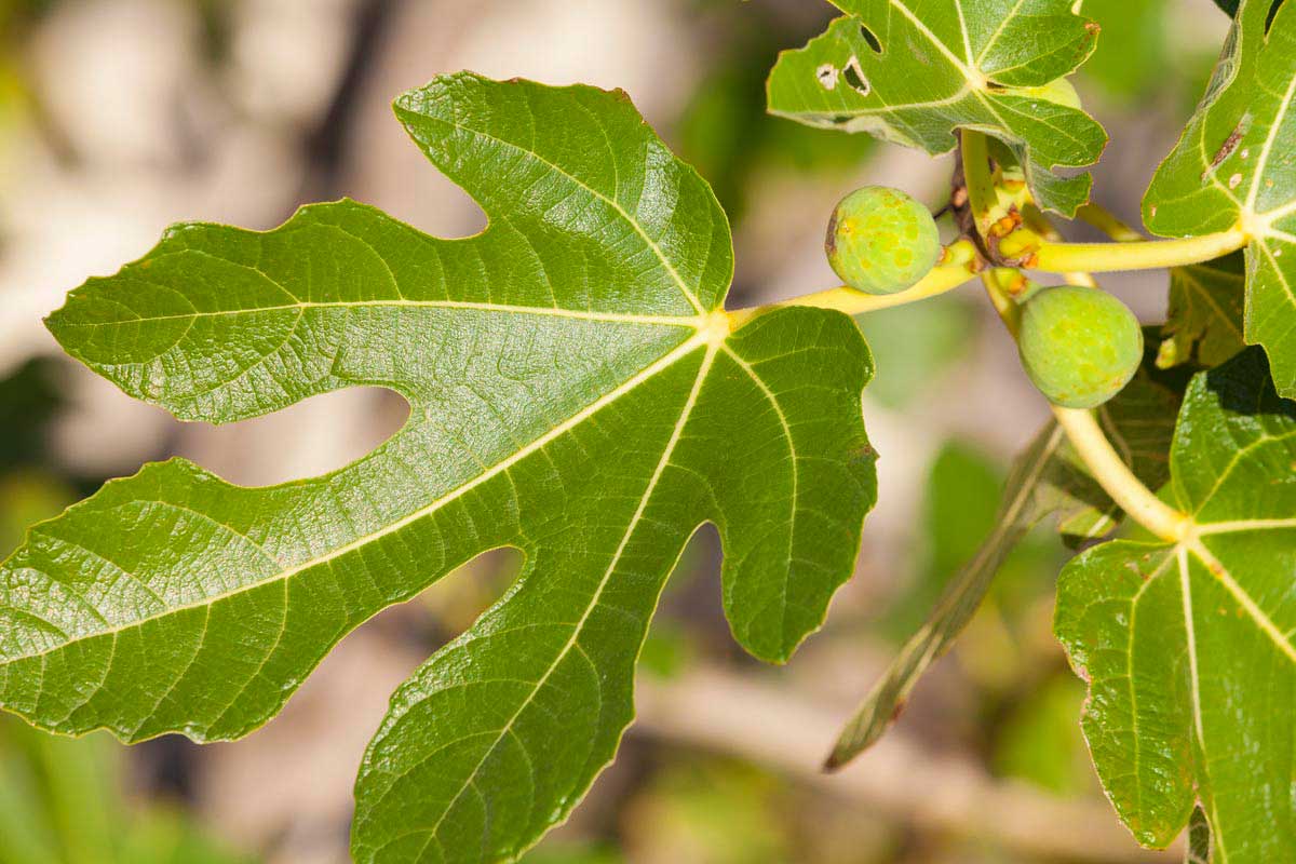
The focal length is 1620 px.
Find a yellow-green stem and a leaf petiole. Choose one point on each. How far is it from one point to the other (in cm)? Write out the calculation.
Yellow-green stem: at (1097, 444), depth: about 30.3 cm
Leaf petiole: at (1117, 252), depth: about 28.6 cm
Gap across the image: about 3.4 cm
Depth gap = 30.3 - 28.6 = 1.7 cm
Distance = sqrt(gap across the image^2 + depth gap^2) = sqrt(3.4^2 + 1.7^2) = 3.8 cm
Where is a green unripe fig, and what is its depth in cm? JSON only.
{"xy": [1078, 345], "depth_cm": 28.0}
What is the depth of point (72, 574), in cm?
29.4
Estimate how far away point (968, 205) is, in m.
0.301
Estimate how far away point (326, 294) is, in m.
0.306
